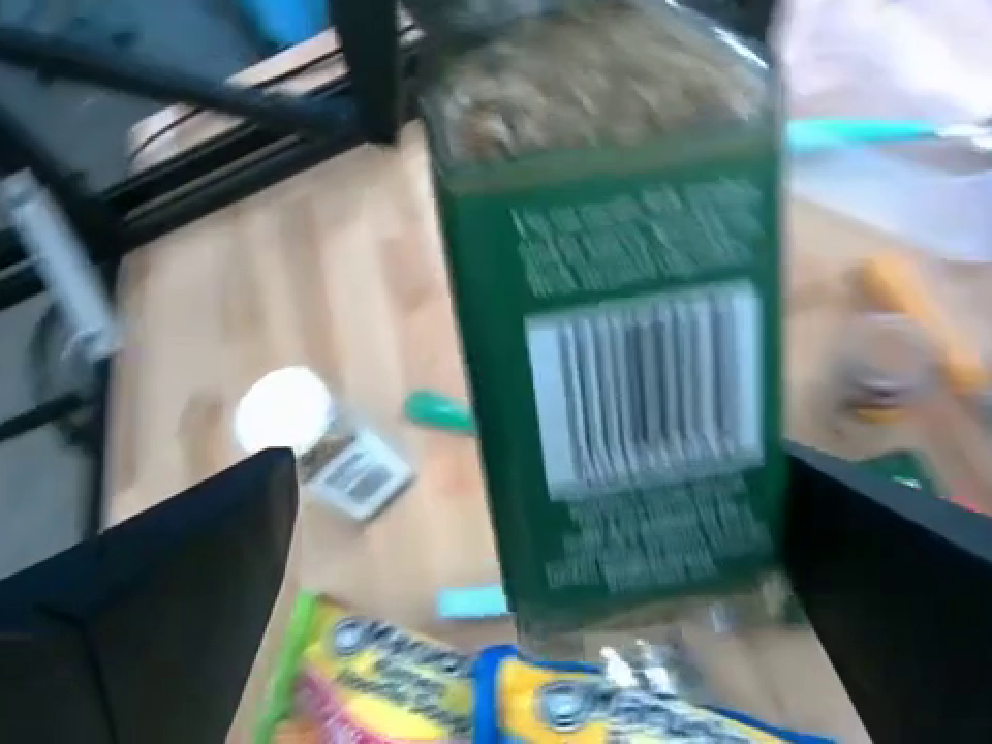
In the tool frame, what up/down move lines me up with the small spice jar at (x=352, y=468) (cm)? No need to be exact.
Down: 12 cm.
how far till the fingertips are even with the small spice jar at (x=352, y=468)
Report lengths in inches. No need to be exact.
8 in.
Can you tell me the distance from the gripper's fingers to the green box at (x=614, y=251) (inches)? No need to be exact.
2 in.
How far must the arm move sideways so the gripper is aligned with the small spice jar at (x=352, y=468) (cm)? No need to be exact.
Left: 8 cm.
